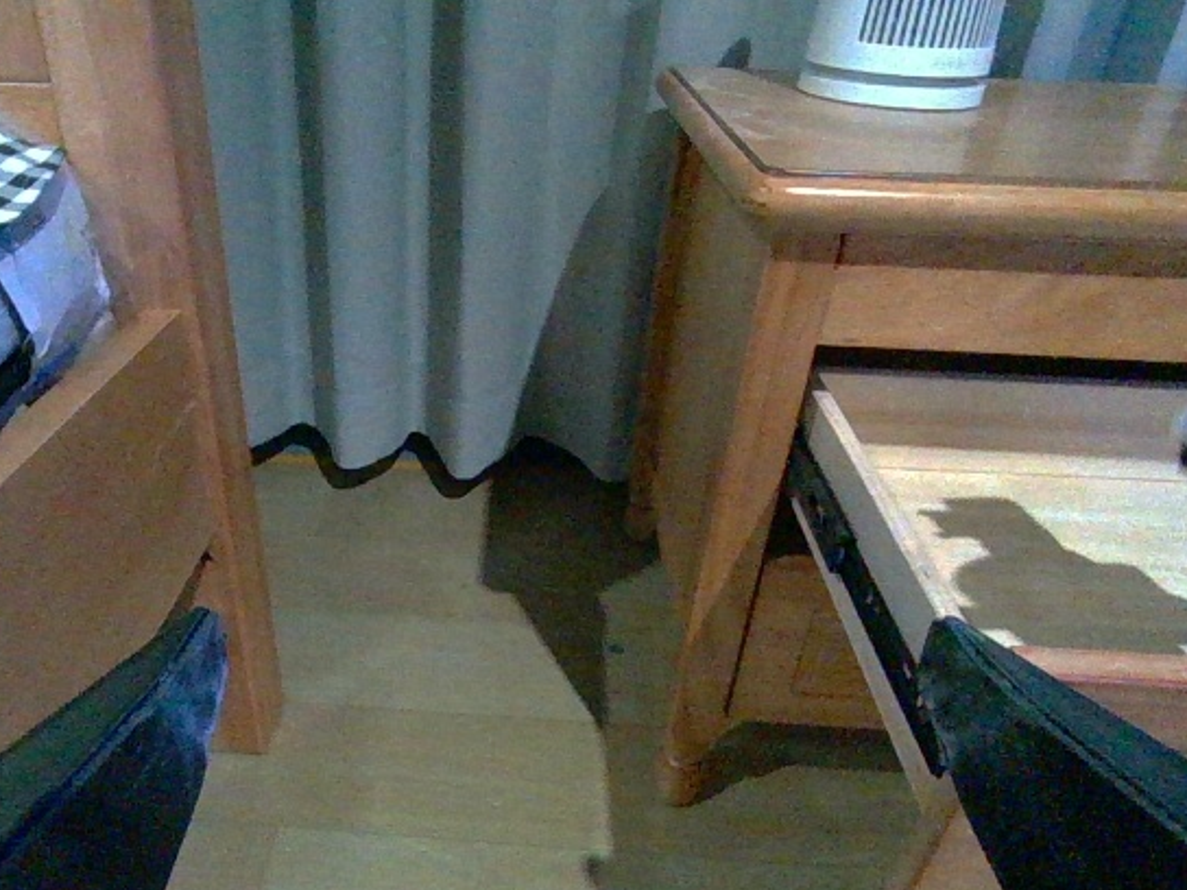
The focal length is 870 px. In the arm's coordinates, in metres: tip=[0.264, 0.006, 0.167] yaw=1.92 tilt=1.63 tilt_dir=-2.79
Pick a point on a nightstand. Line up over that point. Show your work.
Nightstand: at (756, 367)
Spot straight below the gripper: below the image
Gap right in the image ≈ 0.139 m
Gap up in the image ≈ 0.364 m
Image right, in the arm's axes = (cos(yaw), sin(yaw)) = (cos(1.92), sin(1.92)) = (-0.342, 0.940)
Image up, in the arm's axes = (-sin(yaw), cos(yaw)) = (-0.940, -0.342)
Move = gap right × image right + gap up × image up = 0.139 × (-0.342, 0.940) + 0.364 × (-0.940, -0.342) = (-0.390, 0.006) m
Goal = tip + move = (0.264, 0.006) + (-0.390, 0.006) = (-0.126, 0.012) m
Distance to move = √((-0.390)² + 0.006²) = 0.390 m
Lined up before moving (within 0.02 m)? 0.390 ≥ 0.02, so no
